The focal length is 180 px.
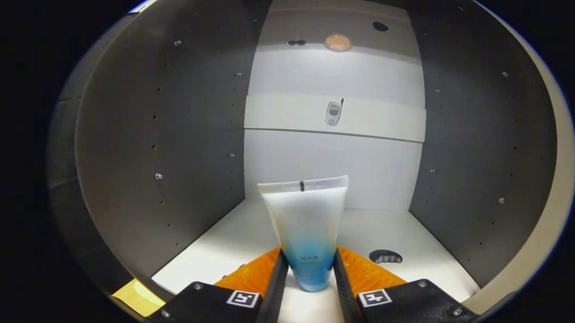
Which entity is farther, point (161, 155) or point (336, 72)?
point (336, 72)

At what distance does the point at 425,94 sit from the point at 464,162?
0.184 m

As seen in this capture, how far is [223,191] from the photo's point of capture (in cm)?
27.5

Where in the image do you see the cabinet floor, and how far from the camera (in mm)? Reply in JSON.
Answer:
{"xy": [214, 241], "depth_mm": 203}

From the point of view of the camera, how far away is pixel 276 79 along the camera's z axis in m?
0.308

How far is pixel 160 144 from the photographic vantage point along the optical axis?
147 mm

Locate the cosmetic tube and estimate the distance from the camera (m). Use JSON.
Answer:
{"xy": [307, 225], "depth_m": 0.092}

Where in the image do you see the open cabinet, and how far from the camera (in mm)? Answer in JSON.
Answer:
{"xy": [175, 147], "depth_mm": 170}

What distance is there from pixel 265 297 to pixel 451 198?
25.5 cm

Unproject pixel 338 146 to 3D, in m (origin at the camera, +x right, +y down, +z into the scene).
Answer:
(0.085, -0.029, 0.299)

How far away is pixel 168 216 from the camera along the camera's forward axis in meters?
0.156

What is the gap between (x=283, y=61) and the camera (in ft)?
0.995

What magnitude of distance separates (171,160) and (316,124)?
0.230 meters

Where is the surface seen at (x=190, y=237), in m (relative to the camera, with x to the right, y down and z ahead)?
(-0.128, 0.106, 0.188)

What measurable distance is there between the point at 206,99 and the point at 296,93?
0.520 ft

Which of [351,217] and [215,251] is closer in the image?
[215,251]

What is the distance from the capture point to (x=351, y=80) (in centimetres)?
28.2

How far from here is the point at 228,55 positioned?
0.227 m

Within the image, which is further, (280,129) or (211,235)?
(280,129)

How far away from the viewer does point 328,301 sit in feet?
0.359

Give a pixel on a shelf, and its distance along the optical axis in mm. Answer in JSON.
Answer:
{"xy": [375, 122], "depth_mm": 280}
